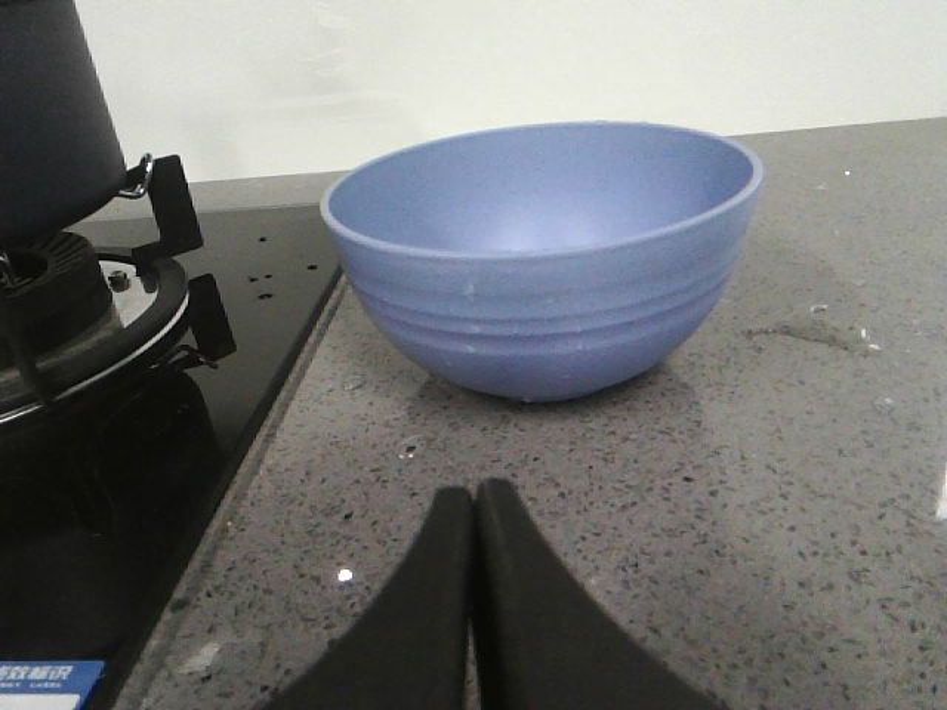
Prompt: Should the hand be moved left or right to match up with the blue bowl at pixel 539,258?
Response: Right.

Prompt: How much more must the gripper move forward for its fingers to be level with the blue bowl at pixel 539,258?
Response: About 8.6 cm.

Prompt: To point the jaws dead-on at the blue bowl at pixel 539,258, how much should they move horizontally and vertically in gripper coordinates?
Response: 1.6 cm to the right and 2.4 cm up.

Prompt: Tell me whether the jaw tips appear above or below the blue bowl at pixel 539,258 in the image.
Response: Below.

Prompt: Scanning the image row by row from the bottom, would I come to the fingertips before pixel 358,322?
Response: Yes.

